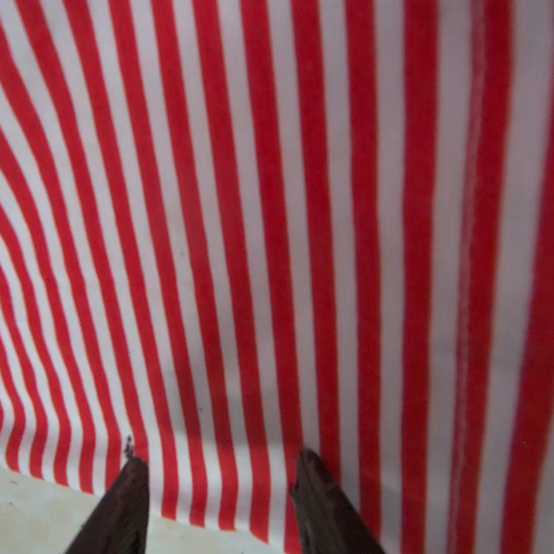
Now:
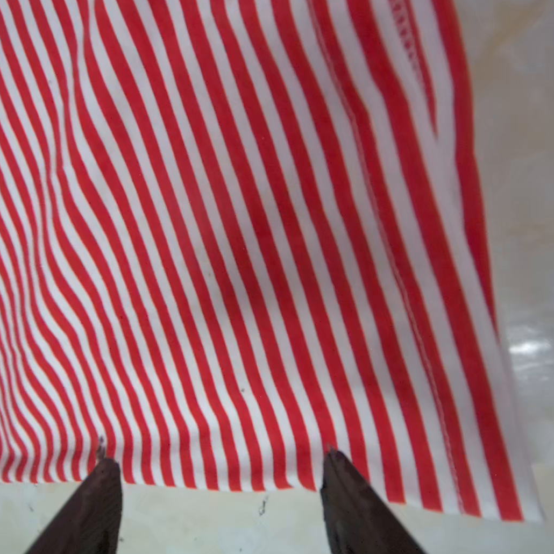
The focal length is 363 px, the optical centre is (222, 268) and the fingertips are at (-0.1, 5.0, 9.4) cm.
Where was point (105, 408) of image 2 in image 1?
[15, 384]
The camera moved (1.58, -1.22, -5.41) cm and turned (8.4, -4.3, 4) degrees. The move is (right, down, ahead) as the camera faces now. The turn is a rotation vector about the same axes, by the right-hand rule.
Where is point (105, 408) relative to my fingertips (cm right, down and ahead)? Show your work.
Match in image 1: (15, 384)
Lens distortion: small, but non-square pixels can throw off triangulation
Estimated depth ~ 16.0 cm
Right of the camera ~ -5.2 cm
Down from the camera ~ 5.8 cm
From the fingertips = (right, down, depth) - fingertips = (-5.2, 5.8, 16.0) - (-0.1, 5.0, 9.4) = (-5.1, 0.8, 6.6) cm
Between the fingers? no
